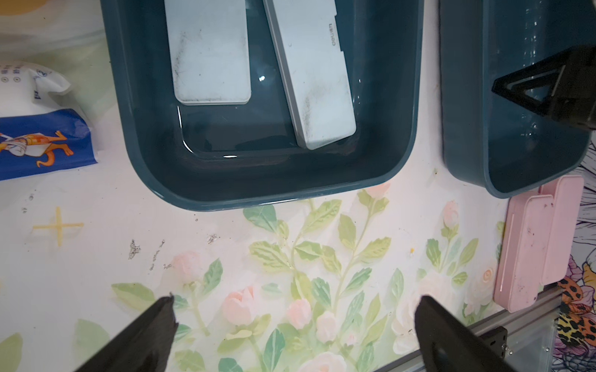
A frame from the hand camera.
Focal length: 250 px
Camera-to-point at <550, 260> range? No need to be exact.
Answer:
0.48 meters
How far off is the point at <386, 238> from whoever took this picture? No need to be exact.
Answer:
0.35 meters
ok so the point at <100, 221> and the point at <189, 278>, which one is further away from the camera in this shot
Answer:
The point at <189, 278>
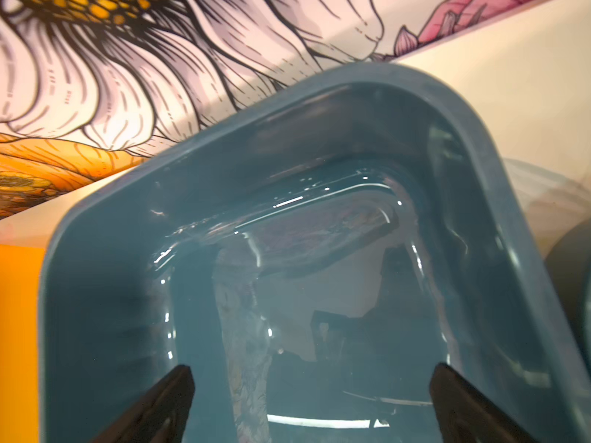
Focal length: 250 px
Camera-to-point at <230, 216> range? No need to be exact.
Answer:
0.19 meters
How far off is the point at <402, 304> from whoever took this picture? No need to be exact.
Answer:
0.14 meters
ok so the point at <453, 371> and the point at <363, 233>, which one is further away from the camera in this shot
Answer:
The point at <363, 233>
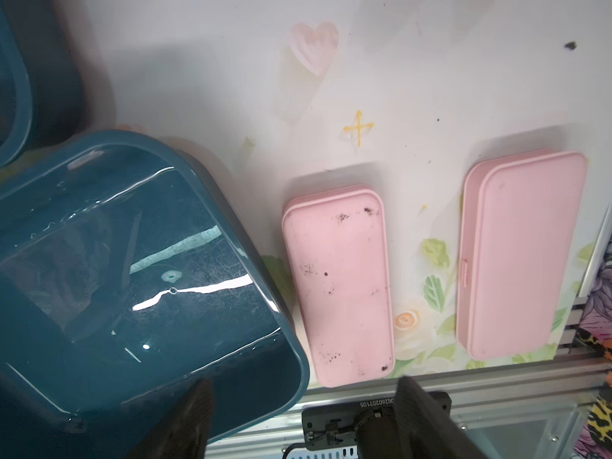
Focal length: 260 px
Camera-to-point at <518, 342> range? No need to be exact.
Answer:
0.28 meters
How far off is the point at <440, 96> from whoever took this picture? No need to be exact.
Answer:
0.22 meters
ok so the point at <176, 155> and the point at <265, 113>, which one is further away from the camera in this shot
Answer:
The point at <265, 113>
